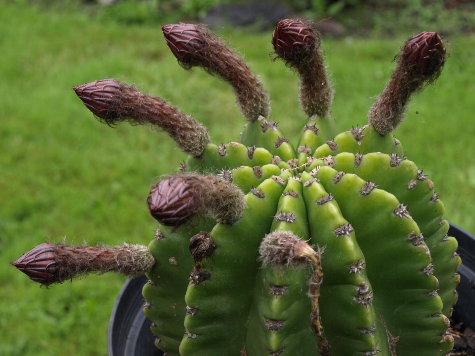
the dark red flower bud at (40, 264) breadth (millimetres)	20
